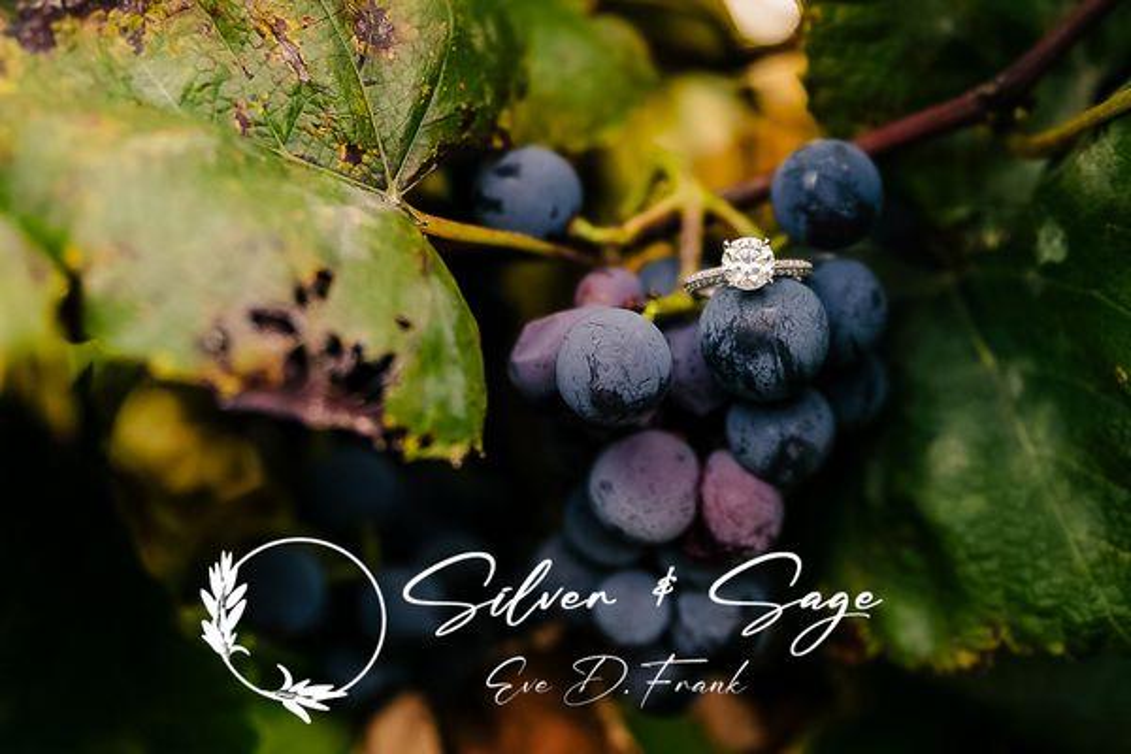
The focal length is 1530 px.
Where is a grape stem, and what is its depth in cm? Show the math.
Position in the image: (492, 238)
Edge pixels: (404, 208), (594, 261)
Apparent size = √((594 - 404)² + (261 - 208)²) = 197 px
Real size ≈ 2.9 cm
Depth = focal length · real size / apparent size = 1530 · 2.9 / 197 = 22.5 cm
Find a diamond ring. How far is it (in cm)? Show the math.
Position in the image: (745, 268)
Edge pixels: (685, 279), (811, 264)
Apparent size = √((811 - 685)² + (279 - 264)²) = 127 px
Real size ≈ 1.8 cm
Depth = focal length · real size / apparent size = 1530 · 1.8 / 127 = 21.7 cm
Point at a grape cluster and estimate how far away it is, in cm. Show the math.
Position in the image: (702, 377)
Edge pixels: (592, 626), (856, 151)
Apparent size = √((856 - 592)² + (626 - 151)²) = 543 px
Real size ≈ 8.0 cm
Depth = focal length · real size / apparent size = 1530 · 8.0 / 543 = 22.5 cm
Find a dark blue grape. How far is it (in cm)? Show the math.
Position in the image: (764, 340)
Edge pixels: (702, 347), (828, 330)
Apparent size = √((828 - 702)² + (347 - 330)²) = 127 px
Real size ≈ 1.7 cm
Depth = focal length · real size / apparent size = 1530 · 1.7 / 127 = 20.5 cm
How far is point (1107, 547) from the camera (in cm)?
23.8
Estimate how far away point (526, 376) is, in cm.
21.6
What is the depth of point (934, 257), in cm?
26.7
